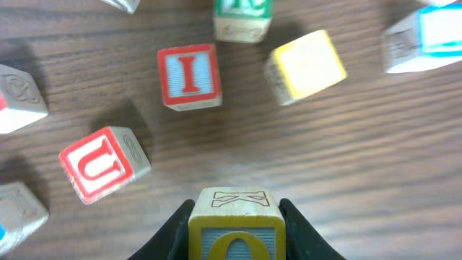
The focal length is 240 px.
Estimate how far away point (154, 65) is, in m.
0.153
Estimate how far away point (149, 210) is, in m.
0.151
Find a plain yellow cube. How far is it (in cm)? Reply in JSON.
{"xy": [305, 66], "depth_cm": 12.7}
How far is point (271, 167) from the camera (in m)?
0.155
